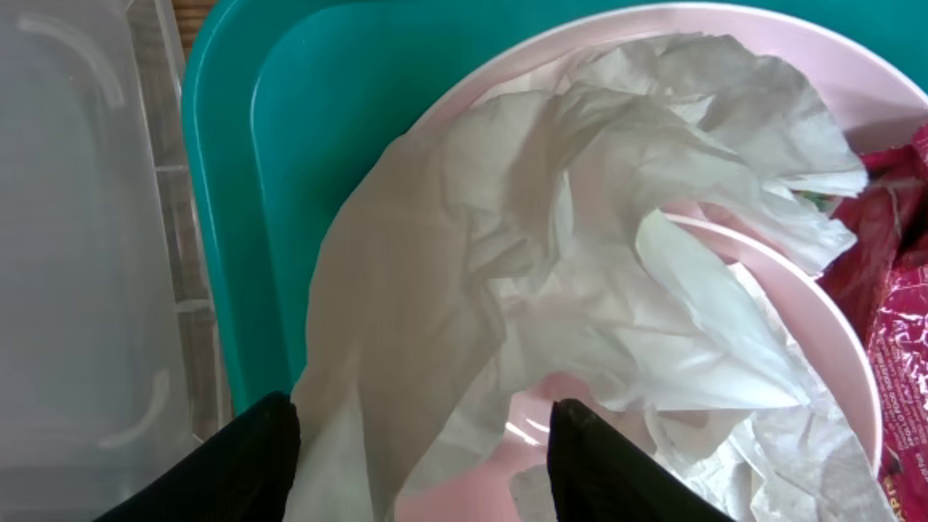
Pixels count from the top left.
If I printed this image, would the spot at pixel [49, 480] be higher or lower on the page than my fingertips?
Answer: The spot at pixel [49, 480] is lower in the image.
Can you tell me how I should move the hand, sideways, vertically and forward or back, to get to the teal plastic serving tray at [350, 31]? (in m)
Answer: Your fingertips get to the teal plastic serving tray if you move the hand 0.022 metres left, 0.058 metres up and 0.100 metres forward.
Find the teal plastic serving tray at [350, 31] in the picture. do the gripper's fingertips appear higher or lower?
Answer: In the picture, the gripper's fingertips appear lower than the teal plastic serving tray at [350, 31].
